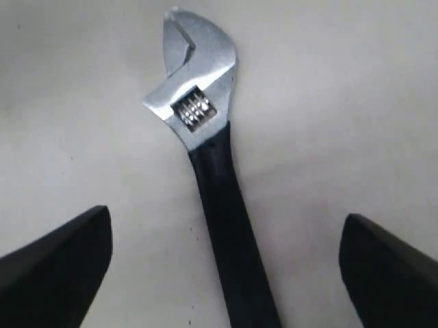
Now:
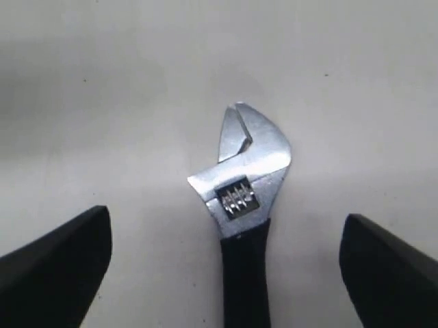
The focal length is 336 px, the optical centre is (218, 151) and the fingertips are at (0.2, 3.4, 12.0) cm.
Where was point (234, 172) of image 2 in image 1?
[185, 83]
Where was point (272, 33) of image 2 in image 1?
out of view
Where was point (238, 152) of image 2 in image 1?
[184, 62]
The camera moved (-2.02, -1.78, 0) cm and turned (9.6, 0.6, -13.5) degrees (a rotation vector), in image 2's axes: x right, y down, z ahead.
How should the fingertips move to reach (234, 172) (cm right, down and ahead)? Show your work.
Same point in image 1: (185, 83)
Lens distortion: small
Corrected for the turn = (185, 83) rotated by (-9.6, -0.6, 13.5) degrees = (192, 134)
Shift in x = 192 − 234 = -42 px
Pixels from centre = 192 − 218 = -26 px
Depth = (focal length × move right − pixels from centre × move ahead) / shift = (336 × (-2.02) − (-26) × 0) / (-42) = (-678.72 − 0) / (-42) = -678.72 / (-42) = 16.2 cm
Right of the camera = (x − centre x) × depth / focal length = (234 − 218) × 16.2 / 336 = 0.8 cm
Down from the camera = (y − centre y) × depth / focal length = (172 − 151) × 16.2 / 336 = 1.0 cm
Offset = (right, down, depth) − fingertips = (0.8, 1.0, 16.2) − (0.2, 3.4, 12.0) = (0.6, -2.4, 4.2) cm
Between the fingers? no
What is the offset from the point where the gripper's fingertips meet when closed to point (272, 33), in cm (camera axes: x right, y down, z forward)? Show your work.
Same point in image 1: out of view, so can't triangulate
Estimated depth ≈ 17.1 cm
Right of the camera = (x − centre x) × depth / focal length = (272 − 218) × 17.1 / 336 = 2.7 cm
Down from the camera = (y − centre y) × depth / focal length = (33 − 151) × 17.1 / 336 = -6.0 cm
Offset = (right, down, depth) − fingertips = (2.7, -6.0, 17.1) − (0.2, 3.4, 12.0) = (2.5, -9.4, 5.1) cm
Between the fingers? no
